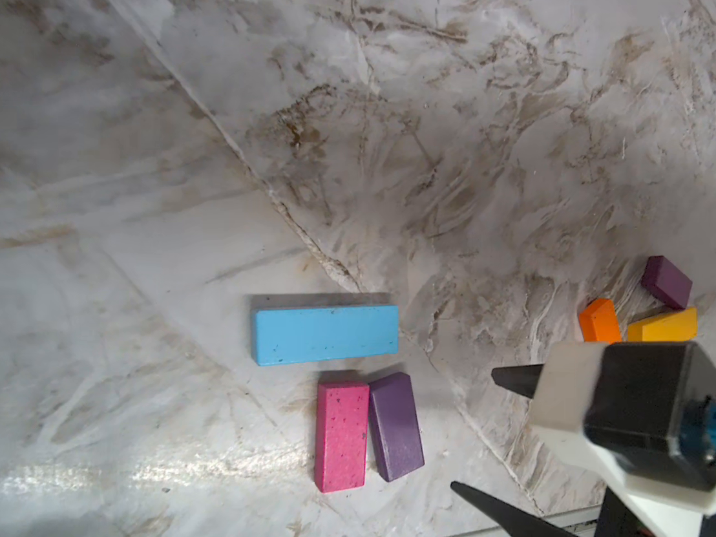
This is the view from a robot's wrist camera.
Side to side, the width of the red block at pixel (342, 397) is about 3.0 cm.
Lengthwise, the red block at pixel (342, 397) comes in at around 6.1 cm.
